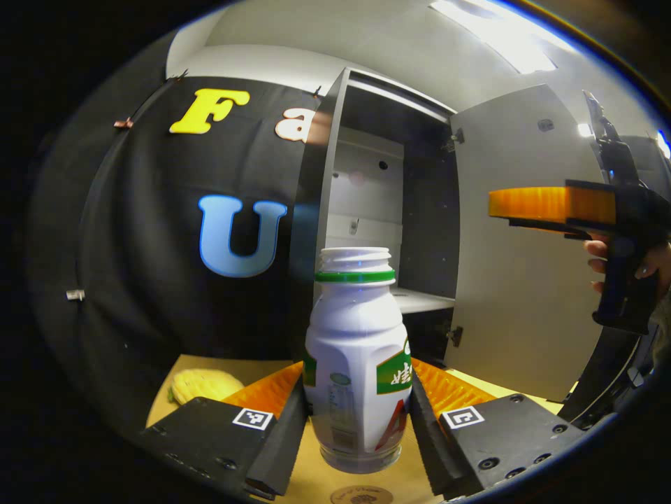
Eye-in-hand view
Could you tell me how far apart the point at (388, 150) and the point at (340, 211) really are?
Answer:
35.7 cm
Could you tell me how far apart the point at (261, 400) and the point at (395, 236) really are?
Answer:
72.3 cm
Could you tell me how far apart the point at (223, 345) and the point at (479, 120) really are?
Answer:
113.7 cm
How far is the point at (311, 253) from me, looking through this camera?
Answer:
37.1 cm
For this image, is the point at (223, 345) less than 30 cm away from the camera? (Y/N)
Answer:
N
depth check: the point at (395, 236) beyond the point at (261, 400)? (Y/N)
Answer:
Y
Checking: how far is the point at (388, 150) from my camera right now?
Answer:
75.3 cm
